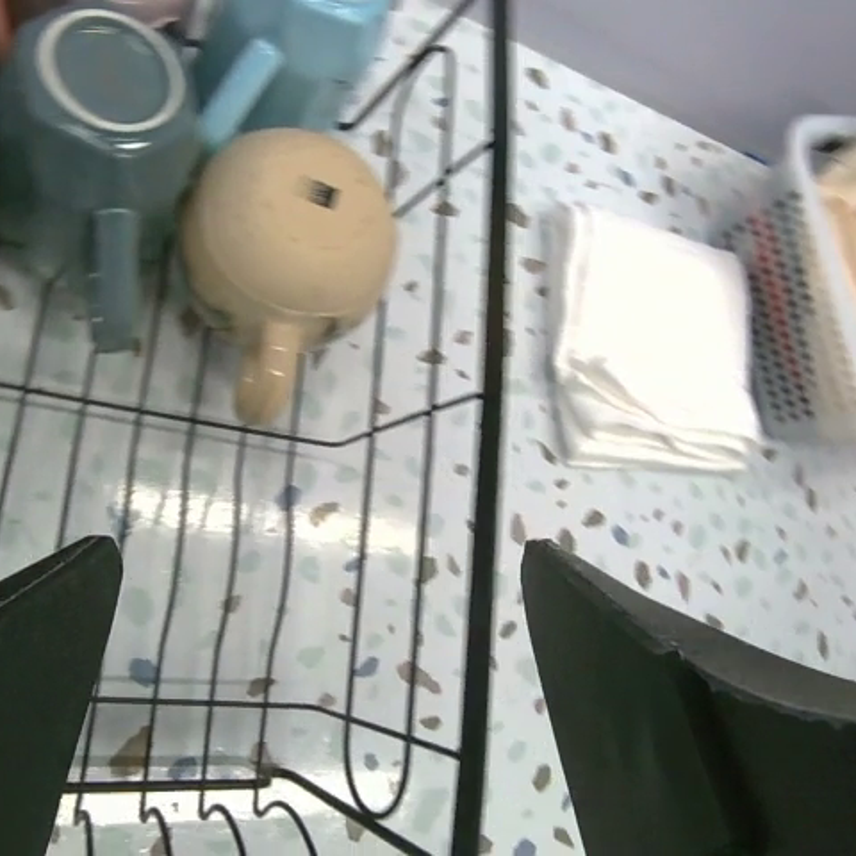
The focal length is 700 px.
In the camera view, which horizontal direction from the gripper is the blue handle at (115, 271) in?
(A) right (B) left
(B) left
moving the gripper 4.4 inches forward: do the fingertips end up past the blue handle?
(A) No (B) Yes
(A) No
